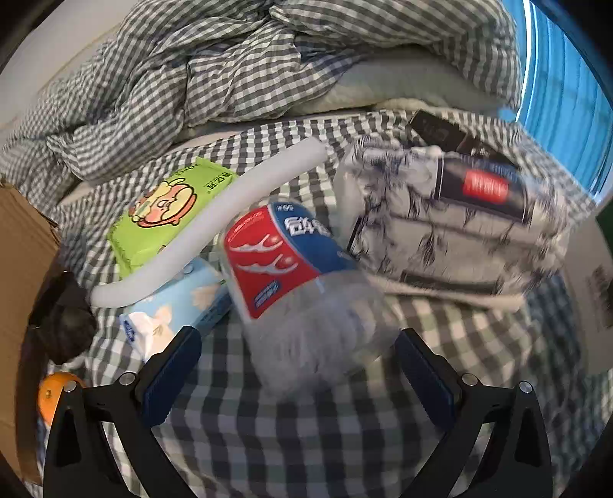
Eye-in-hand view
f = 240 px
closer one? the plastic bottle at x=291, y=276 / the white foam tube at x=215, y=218 the plastic bottle
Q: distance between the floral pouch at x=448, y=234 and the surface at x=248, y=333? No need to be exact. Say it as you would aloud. eight centimetres
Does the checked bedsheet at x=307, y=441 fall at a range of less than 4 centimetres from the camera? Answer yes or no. no
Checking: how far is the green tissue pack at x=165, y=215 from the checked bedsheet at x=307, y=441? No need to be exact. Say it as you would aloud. nineteen centimetres
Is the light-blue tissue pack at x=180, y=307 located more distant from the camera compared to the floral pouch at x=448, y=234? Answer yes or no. yes
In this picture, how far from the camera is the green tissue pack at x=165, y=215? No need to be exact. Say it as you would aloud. seventeen centimetres
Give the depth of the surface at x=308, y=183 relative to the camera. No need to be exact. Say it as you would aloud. twenty-one centimetres
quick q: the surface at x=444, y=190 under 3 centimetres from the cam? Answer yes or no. no
